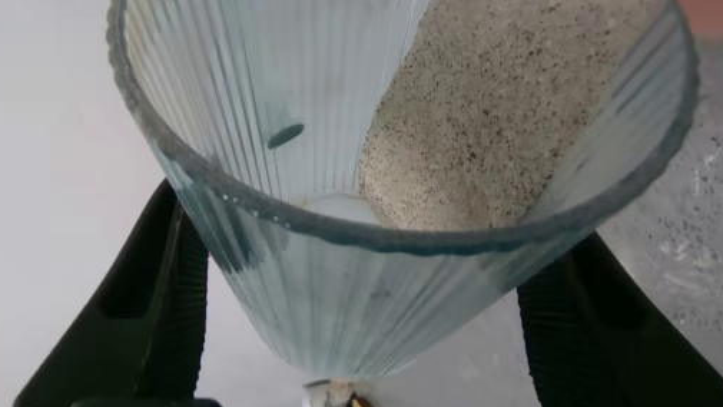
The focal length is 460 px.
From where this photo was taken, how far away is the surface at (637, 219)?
0.255 metres.
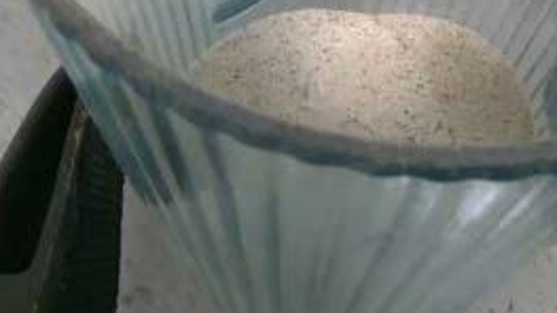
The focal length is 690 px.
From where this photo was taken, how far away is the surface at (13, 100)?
0.224 metres.
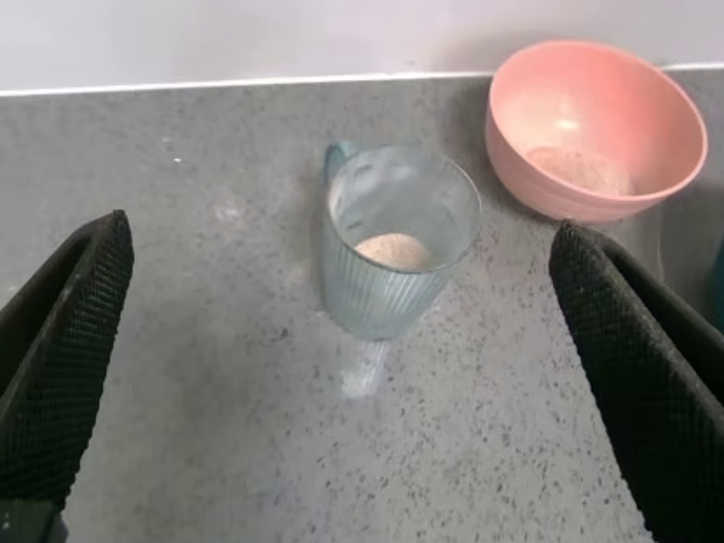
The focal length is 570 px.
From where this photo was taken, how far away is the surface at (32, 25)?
0.402 metres.
